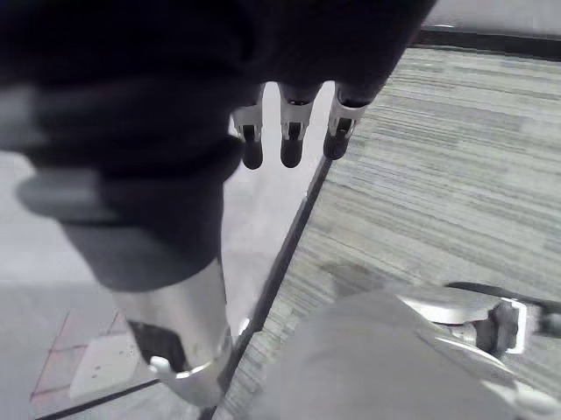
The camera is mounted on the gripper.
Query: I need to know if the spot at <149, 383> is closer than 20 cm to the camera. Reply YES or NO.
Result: NO
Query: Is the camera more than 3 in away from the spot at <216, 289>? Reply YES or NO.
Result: YES
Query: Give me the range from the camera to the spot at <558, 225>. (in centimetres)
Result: about 46.9 cm
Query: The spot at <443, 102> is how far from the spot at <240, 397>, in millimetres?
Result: about 854 mm
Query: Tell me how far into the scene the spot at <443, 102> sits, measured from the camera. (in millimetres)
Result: about 597 mm
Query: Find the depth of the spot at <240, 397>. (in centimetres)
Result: about 66.3 cm
